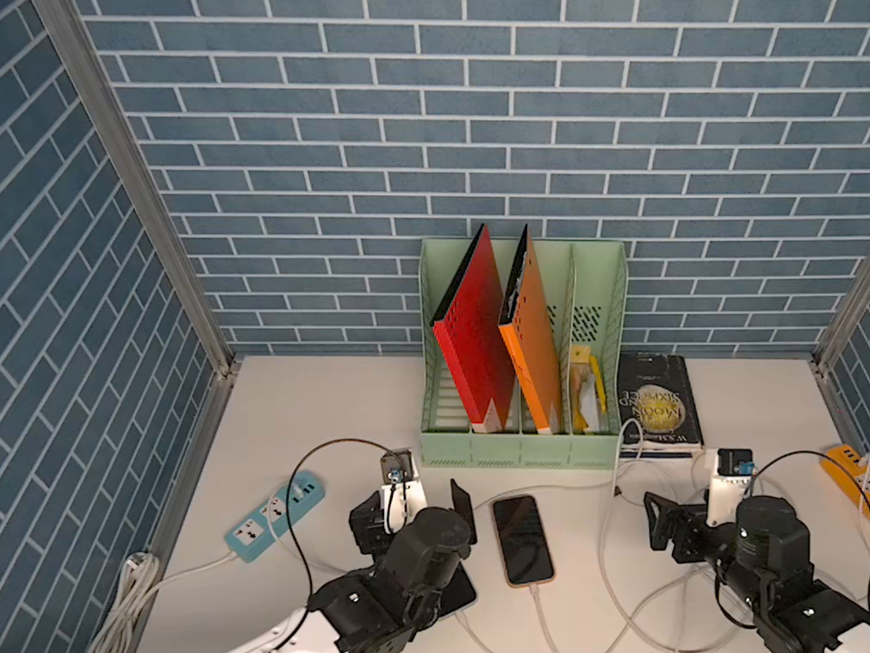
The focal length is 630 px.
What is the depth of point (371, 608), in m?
0.586
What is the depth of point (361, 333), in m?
1.232
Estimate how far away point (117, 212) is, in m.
0.949
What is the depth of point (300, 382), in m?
1.207
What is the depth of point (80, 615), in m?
0.855
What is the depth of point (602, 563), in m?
0.975
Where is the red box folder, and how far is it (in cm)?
(471, 332), 86.0 cm
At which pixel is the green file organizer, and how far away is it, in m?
(581, 285), 1.057 m
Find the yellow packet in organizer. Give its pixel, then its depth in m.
(587, 394), 1.118 m
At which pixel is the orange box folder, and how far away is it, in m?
(525, 325), 0.874 m
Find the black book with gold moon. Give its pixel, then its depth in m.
(654, 389), 1.148 m
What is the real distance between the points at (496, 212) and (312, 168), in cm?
29.3
